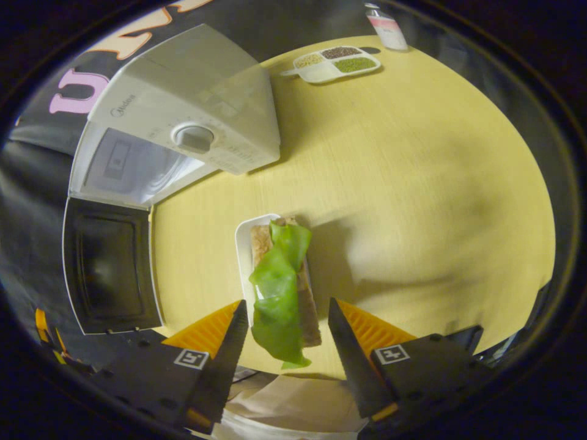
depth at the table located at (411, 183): 7 in
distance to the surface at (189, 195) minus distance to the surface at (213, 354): 12 in
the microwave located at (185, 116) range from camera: 5 in
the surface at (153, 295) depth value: 15 in
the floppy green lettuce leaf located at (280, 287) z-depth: 5 in
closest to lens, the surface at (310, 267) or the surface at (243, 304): the surface at (243, 304)
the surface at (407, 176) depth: 8 in
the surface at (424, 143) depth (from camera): 7 in
